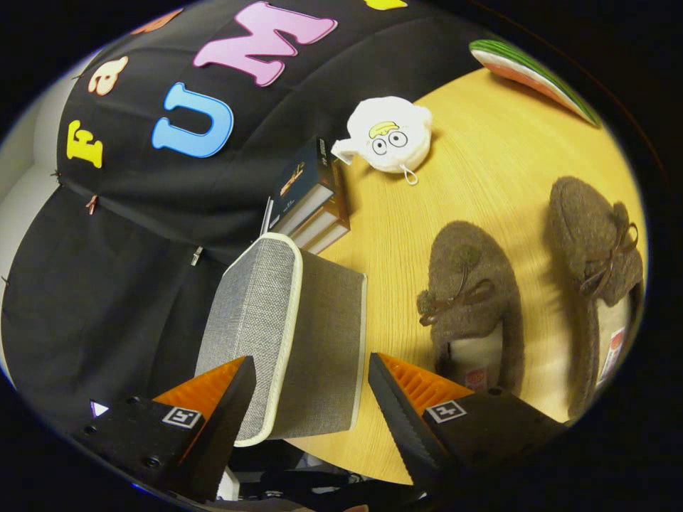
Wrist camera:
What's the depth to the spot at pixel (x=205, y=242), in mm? ~1074 mm
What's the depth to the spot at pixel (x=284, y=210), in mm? ~422 mm
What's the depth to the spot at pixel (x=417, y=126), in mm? ~303 mm
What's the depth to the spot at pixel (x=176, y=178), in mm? ~722 mm
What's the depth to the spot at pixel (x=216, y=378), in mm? ~95 mm
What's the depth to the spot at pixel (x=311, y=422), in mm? ~189 mm
